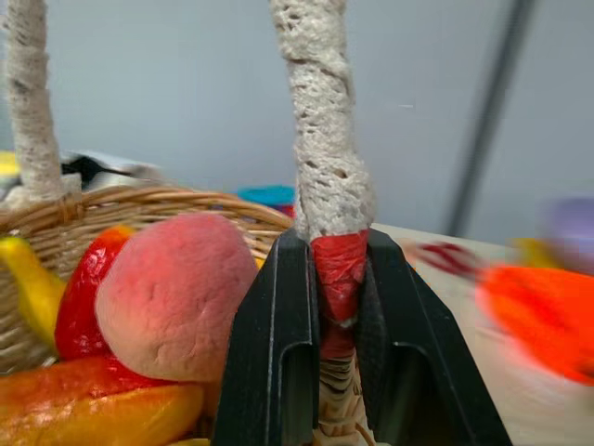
Input: Measure how far the orange cloth at (544, 320) and the peach at (172, 293) are from each other.
Output: 13.3 inches
Input: depth of the orange cloth at (544, 320)
Output: 12.7 inches
Input: how far away is the peach at (172, 293) from the camera in this shot
Output: 5.0 inches
Input: Check if the surface at (243, 333) is closer to camera than the surface at (36, 236). Write 1 for yes and 0 for no.
Output: 1
Input: What's the z-distance of the surface at (214, 334) from the camera?
Output: 5.2 inches
Input: What's the additional depth of the surface at (54, 215) compared with the surface at (93, 416)?
Output: 3.0 inches
Input: Give an estimate of the distance between the surface at (215, 327) and the surface at (45, 375).
Output: 3.0 inches
